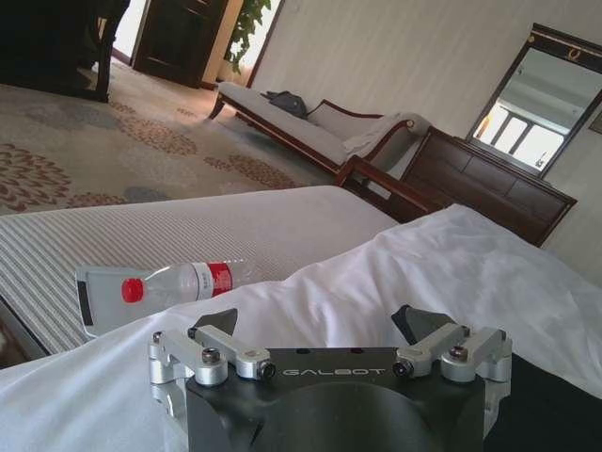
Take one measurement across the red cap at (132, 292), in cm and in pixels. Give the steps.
Actual size ≈ 3.0 cm
Edge pixels: (132, 279), (132, 302)
Size in the image = 302 − 279 = 23 px
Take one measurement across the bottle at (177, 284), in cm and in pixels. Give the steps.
Actual size ≈ 19.5 cm
Edge pixels: (122, 298), (249, 267)
Size in the image = √((249 − 122)² + (298 − 267)²) = 131 px
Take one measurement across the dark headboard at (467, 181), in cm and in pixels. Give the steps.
Actual size ≈ 110.3 cm
Edge pixels: (414, 155), (555, 225)
Size in the image = √((555 − 414)² + (225 − 155)²) = 157 px
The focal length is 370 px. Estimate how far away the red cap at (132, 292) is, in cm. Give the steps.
Distance from the camera = focal length × actual size / size in the image = 370 × 3.0 / 23 = 48.3 cm
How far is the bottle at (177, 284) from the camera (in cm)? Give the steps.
Distance from the camera = focal length × actual size / size in the image = 370 × 19.5 / 131 = 55.1 cm
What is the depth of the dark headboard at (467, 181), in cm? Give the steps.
Distance from the camera = focal length × actual size / size in the image = 370 × 110.3 / 157 = 259.9 cm
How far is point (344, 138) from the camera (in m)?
3.529
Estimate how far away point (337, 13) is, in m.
3.527
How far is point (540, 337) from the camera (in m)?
0.584
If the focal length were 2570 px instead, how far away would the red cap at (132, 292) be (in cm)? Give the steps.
Distance from the camera = focal length × actual size / size in the image = 2570 × 3.0 / 23 = 335.2 cm
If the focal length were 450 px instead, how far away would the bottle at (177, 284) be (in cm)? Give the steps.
Distance from the camera = focal length × actual size / size in the image = 450 × 19.5 / 131 = 67.0 cm
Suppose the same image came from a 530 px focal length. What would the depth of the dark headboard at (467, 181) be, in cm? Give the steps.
Distance from the camera = focal length × actual size / size in the image = 530 × 110.3 / 157 = 372.4 cm
